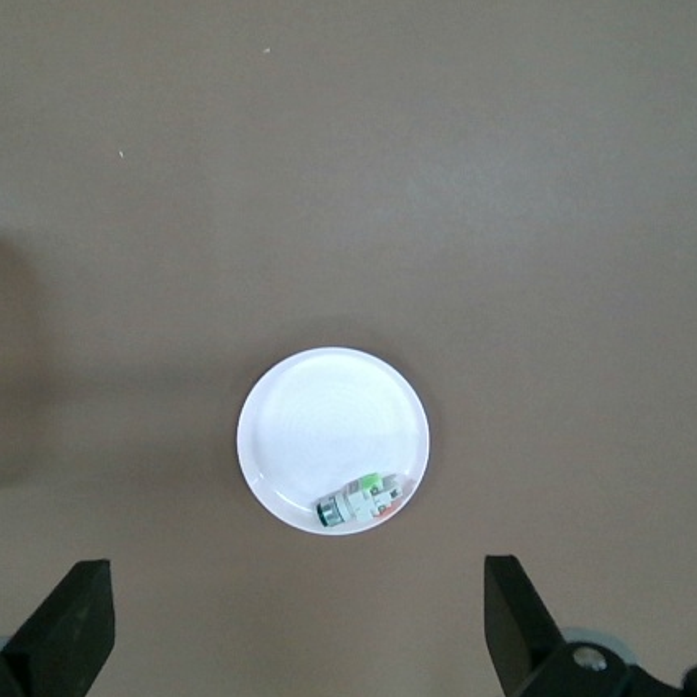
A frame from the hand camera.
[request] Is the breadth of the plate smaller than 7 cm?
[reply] no
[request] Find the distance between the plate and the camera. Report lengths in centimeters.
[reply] 61.8 cm
